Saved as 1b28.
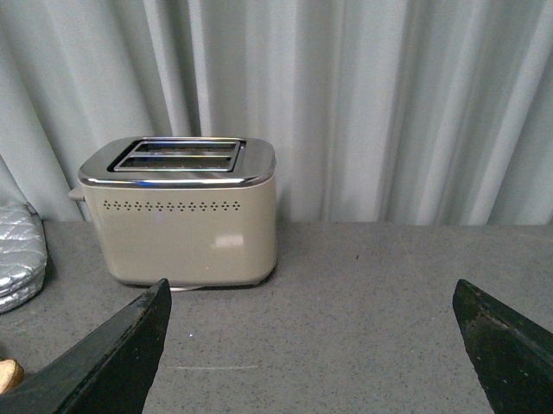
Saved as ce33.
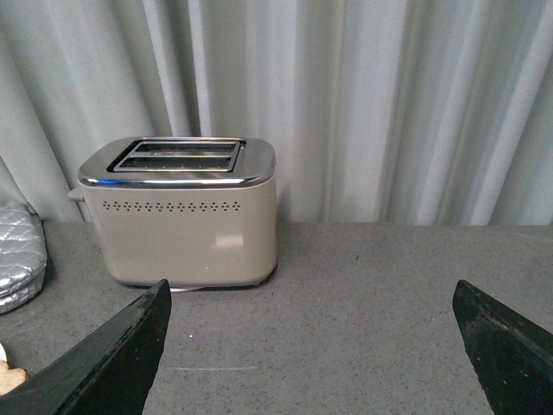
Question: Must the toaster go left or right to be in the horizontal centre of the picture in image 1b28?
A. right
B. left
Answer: A

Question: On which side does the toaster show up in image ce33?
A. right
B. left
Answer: B

